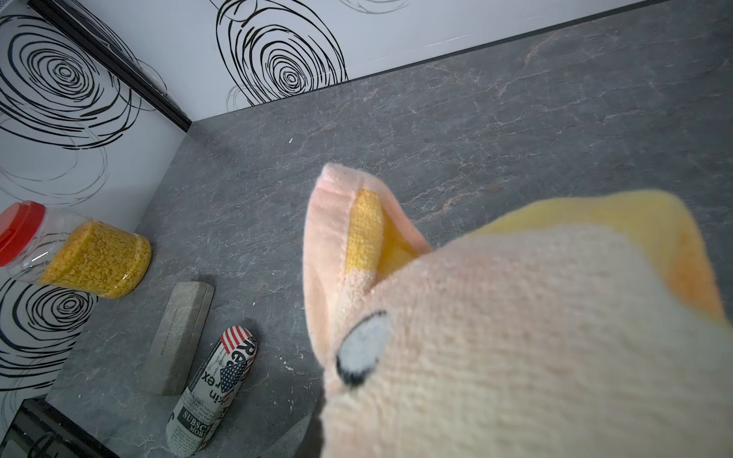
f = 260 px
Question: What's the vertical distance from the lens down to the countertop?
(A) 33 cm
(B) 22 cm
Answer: (A)

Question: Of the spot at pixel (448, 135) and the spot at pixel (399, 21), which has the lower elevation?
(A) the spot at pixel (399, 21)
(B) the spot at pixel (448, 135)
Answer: (B)

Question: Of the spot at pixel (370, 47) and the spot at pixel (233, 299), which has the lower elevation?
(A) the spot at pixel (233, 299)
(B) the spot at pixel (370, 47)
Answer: (A)

